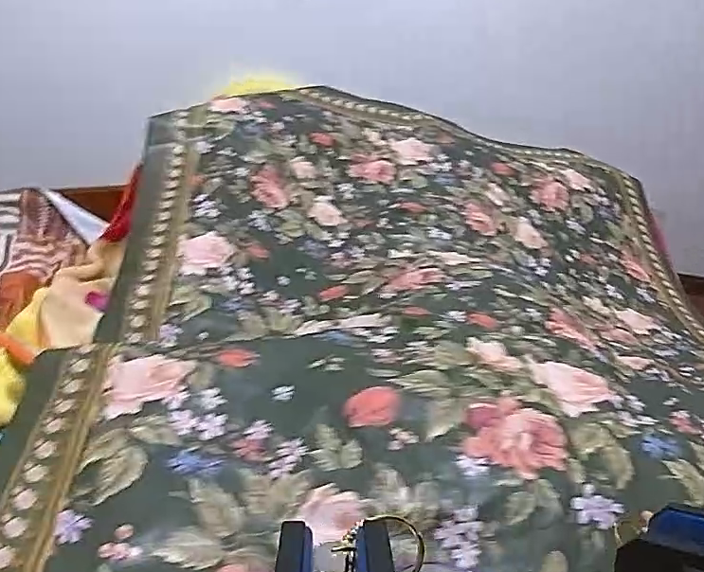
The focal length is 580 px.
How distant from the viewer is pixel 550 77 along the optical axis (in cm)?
150.0

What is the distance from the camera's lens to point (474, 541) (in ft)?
0.815

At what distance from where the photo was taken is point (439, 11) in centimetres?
138.6

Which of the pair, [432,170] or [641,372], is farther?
[432,170]

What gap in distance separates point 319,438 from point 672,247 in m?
1.936

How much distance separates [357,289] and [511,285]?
0.144 metres

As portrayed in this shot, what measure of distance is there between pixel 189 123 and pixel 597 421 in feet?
1.818

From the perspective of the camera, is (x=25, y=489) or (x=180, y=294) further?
(x=180, y=294)

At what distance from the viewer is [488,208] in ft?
2.390

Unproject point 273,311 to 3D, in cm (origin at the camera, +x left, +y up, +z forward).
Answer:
(7.0, -2.2, 51.5)

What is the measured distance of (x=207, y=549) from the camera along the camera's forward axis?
23.1 centimetres

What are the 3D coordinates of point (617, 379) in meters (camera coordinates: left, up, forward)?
(-0.188, -0.060, 0.378)

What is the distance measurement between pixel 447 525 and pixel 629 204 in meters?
0.756

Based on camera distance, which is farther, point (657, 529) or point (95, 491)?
point (95, 491)

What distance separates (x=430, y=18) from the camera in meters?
1.395

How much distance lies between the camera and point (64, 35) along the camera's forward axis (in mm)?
1277

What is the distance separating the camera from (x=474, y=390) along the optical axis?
0.318m

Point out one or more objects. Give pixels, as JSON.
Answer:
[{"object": "gold ring", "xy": [401, 540]}]
